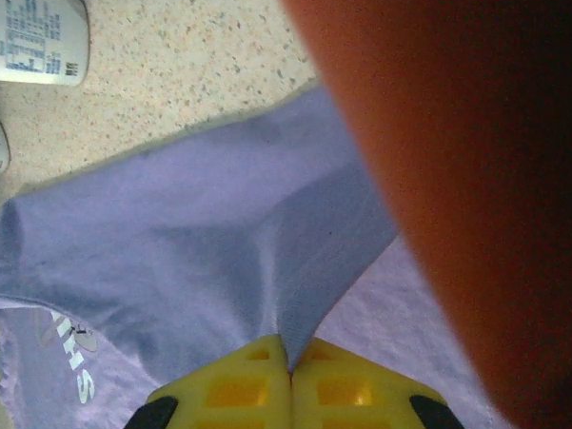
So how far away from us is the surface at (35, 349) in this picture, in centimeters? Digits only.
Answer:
40.2
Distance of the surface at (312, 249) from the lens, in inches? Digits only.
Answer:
6.6
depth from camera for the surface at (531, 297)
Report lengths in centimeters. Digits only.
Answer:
11.4
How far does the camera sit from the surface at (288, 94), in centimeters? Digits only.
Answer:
17.3
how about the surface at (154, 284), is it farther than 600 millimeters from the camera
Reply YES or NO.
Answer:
NO
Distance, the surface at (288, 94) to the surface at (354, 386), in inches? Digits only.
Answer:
5.4
